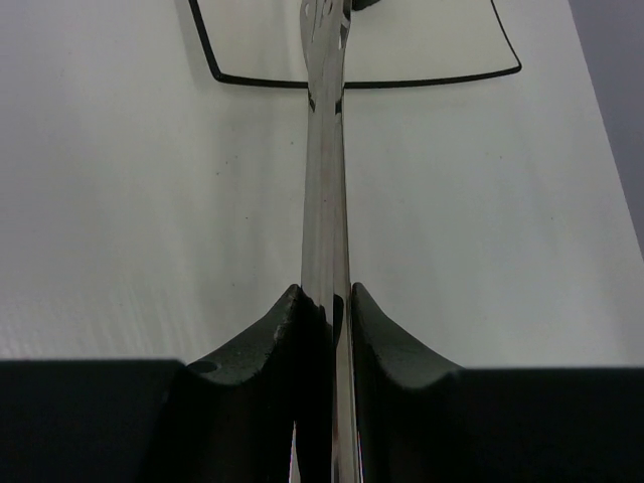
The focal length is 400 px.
What is the Euclidean distance between the surface at x=102, y=117 and the surface at x=613, y=91?
1: 428 mm
2: 796 mm

1

Give me the range from the camera to the surface at x=372, y=220.
1: 117 mm
2: 58 mm
3: 235 mm

3

Could you estimate how far the surface at x=225, y=25 is from the camera?
1: 99 mm
2: 207 mm

2

I want to know how far the surface at x=225, y=25 is from the surface at x=62, y=354.
1: 177 mm
2: 111 mm

1

